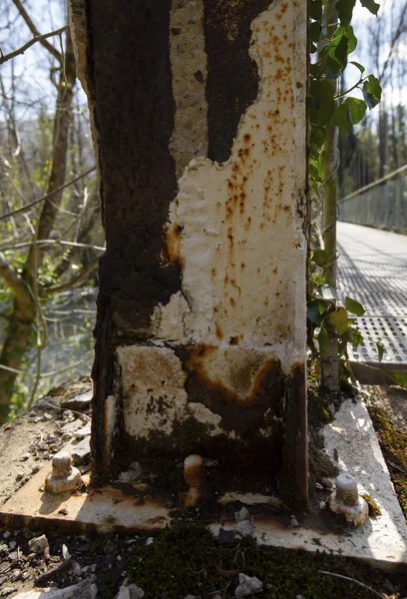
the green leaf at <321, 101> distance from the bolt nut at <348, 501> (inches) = 16
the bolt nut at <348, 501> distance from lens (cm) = 57
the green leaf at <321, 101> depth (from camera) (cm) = 66
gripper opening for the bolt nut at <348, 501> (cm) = 3
